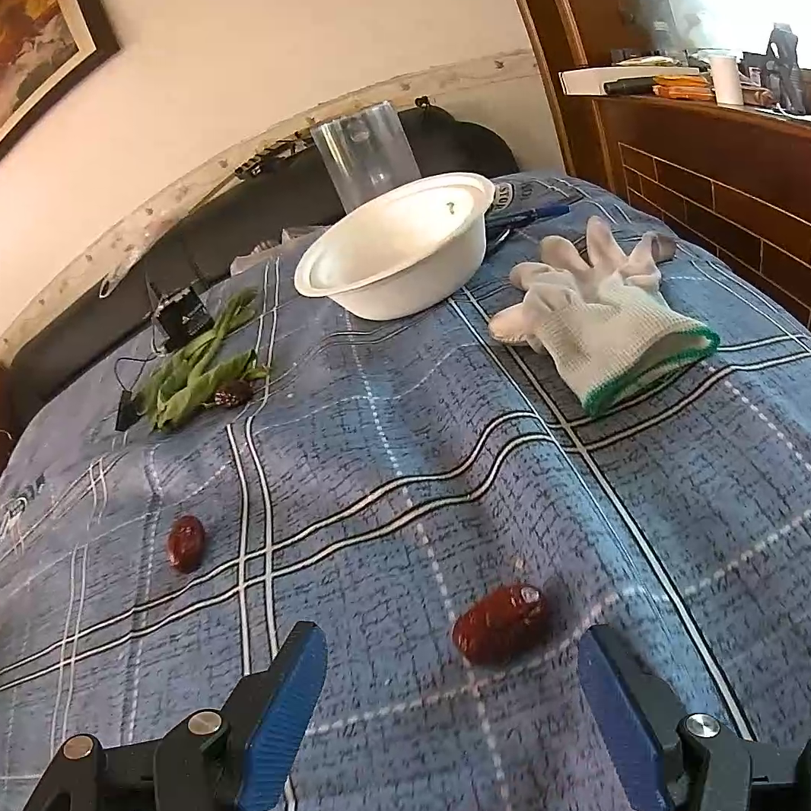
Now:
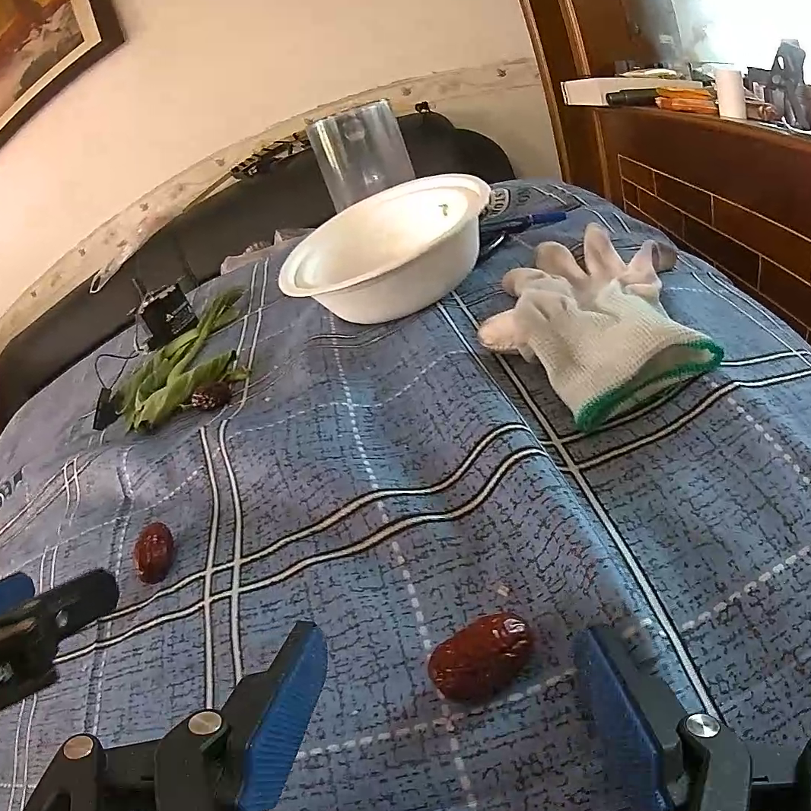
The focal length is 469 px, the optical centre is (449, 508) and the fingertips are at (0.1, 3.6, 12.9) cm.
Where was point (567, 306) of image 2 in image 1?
[571, 299]
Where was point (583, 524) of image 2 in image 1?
[587, 500]
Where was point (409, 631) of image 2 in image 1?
[435, 604]
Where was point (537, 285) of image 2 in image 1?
[543, 279]
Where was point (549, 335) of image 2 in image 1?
[555, 327]
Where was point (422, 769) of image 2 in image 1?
[452, 732]
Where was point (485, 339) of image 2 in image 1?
[495, 332]
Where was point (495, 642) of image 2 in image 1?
[514, 611]
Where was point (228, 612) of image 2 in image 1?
[263, 596]
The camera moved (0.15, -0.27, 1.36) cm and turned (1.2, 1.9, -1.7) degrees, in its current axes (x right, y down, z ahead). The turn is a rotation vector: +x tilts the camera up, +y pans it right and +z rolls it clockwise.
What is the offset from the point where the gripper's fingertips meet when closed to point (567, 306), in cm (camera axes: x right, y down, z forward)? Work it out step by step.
In image 1: (571, 299)
Lens distortion: too large to triangulate
Depth ≈ 19.3 cm
Right of the camera ≈ 5.3 cm
Down from the camera ≈ -9.1 cm
From the fingertips = (right, down, depth) − fingertips = (5.3, -9.1, 19.3) − (0.1, 3.6, 12.9) = (5.2, -12.7, 6.4) cm
If I closed now, would that point be between the fingertips? no
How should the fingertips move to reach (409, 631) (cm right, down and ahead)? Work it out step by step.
In image 1: (435, 604)
Lens distortion: too large to triangulate
Depth ≈ 14.4 cm
Right of the camera = (x − centre x) × depth / focal length = (409 − 449) × 14.4 / 469 = -1.2 cm
Down from the camera = (y − centre y) × depth / focal length = (631 − 508) × 14.4 / 469 = 3.8 cm
From the fingertips = (right, down, depth) − fingertips = (-1.2, 3.8, 14.4) − (0.1, 3.6, 12.9) = (-1.3, 0.2, 1.5) cm
If I closed now, would that point be between the fingertips? maybe
